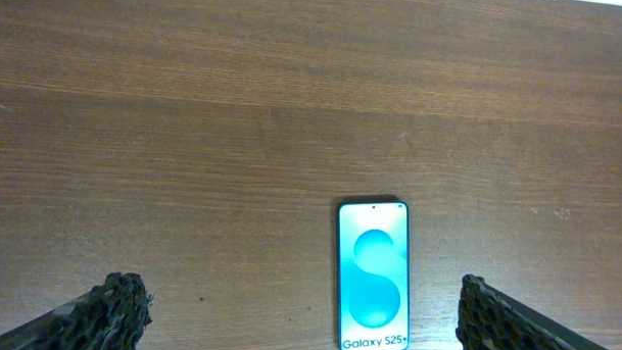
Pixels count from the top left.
**Question:** i need the depth for point (565,139)
Tell me briefly.
**Answer:** 0.389 metres, roughly.

**Question:** Estimate how far from the lens point (67,183) is. Answer in a sentence.
**Answer:** I'd say 0.298 metres.

**Question:** Guess how far point (231,37) is from the lens. Tell me briefly.
**Answer:** Around 0.324 metres.

